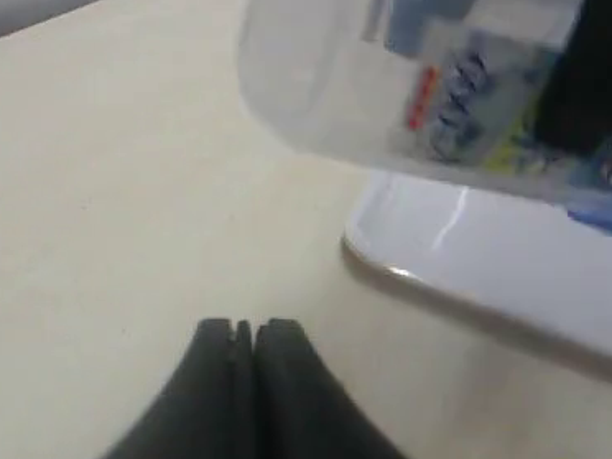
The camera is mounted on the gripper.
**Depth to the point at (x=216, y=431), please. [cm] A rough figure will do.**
8 cm

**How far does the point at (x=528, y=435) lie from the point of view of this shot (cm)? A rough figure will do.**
34 cm

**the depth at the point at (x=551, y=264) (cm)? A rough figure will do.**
44 cm

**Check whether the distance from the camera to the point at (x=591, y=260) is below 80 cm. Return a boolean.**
true

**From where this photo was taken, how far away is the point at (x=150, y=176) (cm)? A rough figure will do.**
44 cm

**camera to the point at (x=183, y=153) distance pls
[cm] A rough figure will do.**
47 cm

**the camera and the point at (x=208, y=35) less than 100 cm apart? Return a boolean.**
true

